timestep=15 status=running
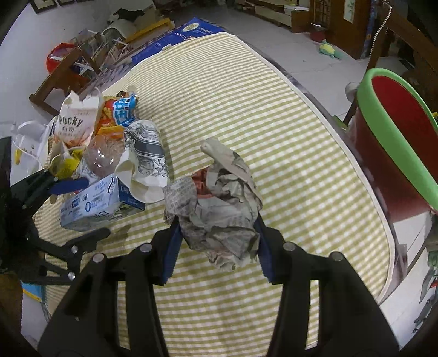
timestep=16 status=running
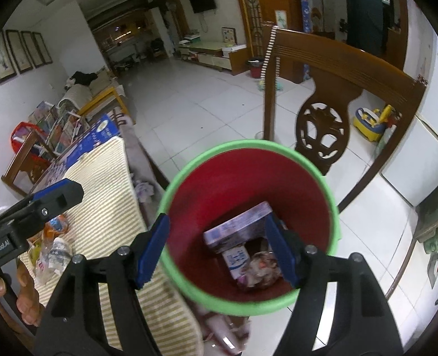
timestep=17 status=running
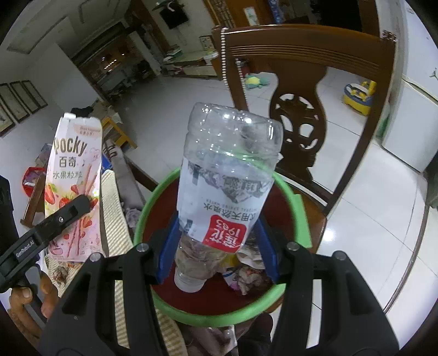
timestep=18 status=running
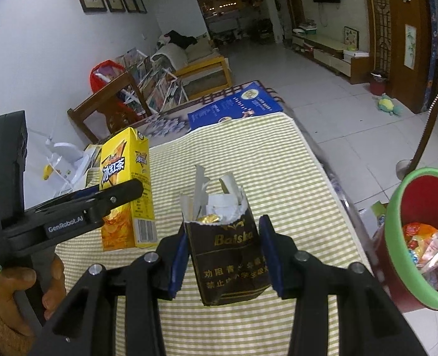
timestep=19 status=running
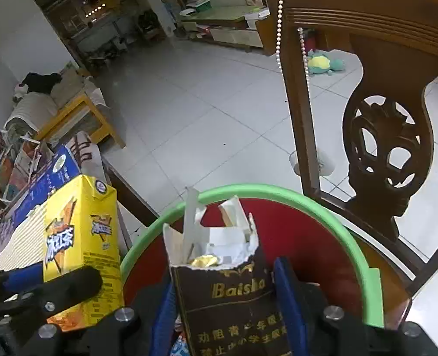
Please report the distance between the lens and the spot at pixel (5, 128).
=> 160.0 cm
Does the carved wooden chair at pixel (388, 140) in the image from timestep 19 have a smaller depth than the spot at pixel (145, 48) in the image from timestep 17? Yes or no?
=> yes
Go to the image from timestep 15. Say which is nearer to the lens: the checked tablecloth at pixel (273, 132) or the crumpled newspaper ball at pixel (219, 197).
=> the crumpled newspaper ball
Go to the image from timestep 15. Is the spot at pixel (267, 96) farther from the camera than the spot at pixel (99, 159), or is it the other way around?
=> the spot at pixel (267, 96)
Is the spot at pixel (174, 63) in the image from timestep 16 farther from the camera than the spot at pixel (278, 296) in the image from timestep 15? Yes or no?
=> yes
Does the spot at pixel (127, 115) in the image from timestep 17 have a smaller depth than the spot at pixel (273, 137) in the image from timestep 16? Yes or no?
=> no
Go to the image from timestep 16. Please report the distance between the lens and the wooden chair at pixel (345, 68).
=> 22.5 cm
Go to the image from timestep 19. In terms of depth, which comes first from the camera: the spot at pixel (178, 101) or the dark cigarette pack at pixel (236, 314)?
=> the dark cigarette pack at pixel (236, 314)
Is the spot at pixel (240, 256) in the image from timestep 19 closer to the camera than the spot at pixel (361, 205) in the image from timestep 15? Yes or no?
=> yes
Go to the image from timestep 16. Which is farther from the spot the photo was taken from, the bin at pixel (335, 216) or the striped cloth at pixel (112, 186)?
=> the striped cloth
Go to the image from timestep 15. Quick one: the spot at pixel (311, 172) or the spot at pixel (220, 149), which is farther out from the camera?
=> the spot at pixel (311, 172)
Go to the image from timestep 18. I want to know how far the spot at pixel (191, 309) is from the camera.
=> 23.6 cm
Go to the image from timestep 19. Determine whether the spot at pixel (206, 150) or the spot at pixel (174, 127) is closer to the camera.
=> the spot at pixel (206, 150)
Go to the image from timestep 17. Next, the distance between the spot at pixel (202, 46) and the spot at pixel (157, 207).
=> 298.7 cm
